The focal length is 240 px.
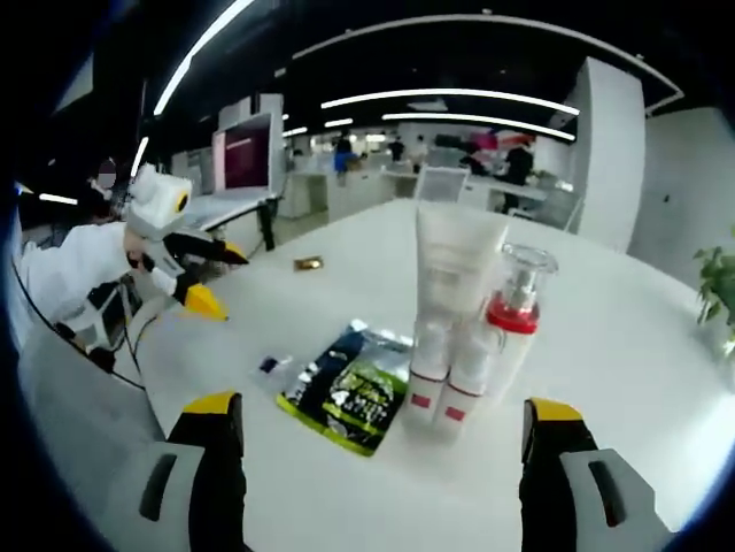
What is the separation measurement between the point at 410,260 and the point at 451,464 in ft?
1.332

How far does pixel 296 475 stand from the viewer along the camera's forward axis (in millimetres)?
152

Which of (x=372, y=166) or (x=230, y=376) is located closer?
(x=230, y=376)

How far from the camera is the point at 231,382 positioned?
233mm

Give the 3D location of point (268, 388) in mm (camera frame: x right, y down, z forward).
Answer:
(-127, 112, 233)

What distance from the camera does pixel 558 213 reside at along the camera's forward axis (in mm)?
1585

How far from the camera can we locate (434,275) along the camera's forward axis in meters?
0.159

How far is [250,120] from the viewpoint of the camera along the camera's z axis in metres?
0.487

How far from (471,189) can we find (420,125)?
213.7 cm

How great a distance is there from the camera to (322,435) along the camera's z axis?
0.191 meters

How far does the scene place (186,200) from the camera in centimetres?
20.3

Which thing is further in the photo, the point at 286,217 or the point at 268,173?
the point at 286,217

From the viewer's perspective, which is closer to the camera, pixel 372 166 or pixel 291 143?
pixel 372 166

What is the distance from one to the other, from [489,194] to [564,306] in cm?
208.4

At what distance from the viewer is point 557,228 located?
1575mm

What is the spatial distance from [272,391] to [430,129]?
4138mm

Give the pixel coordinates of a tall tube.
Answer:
[450,299]

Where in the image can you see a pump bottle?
(511,328)

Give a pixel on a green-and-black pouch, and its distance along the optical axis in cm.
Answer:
[350,391], 23.4 cm

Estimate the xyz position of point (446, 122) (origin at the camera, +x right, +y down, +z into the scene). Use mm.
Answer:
(1013, -2632, 3165)
